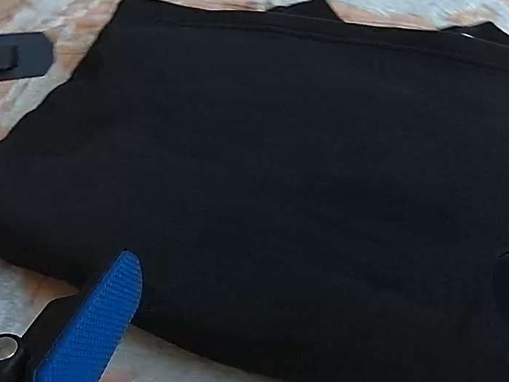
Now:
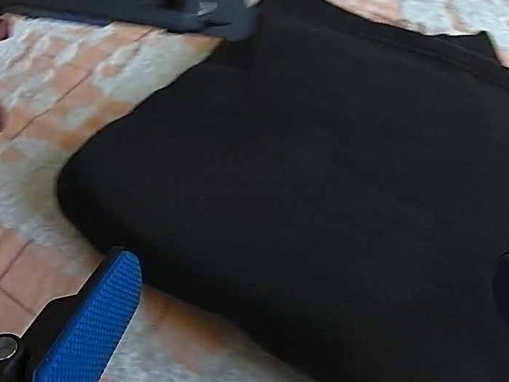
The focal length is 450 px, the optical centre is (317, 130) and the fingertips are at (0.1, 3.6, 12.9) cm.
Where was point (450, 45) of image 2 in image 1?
[281, 14]
